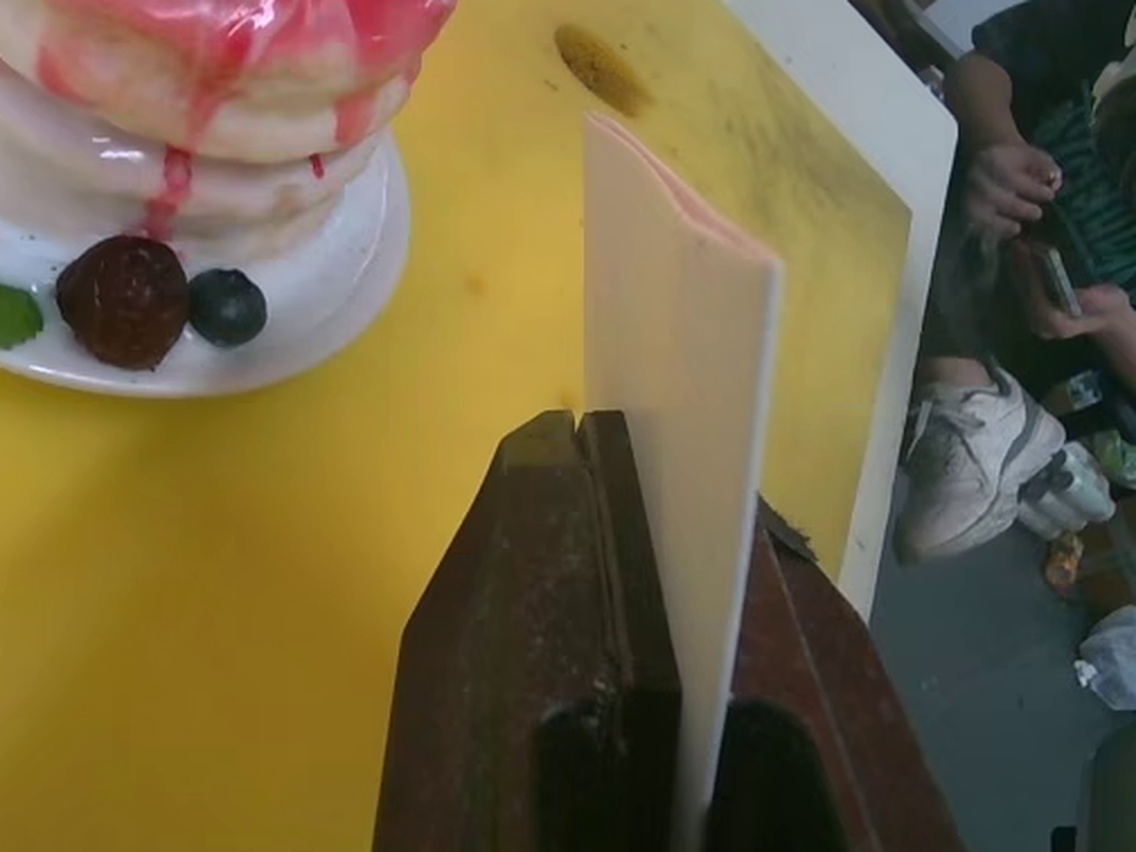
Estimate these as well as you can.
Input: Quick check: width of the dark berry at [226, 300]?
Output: ~1.1 cm
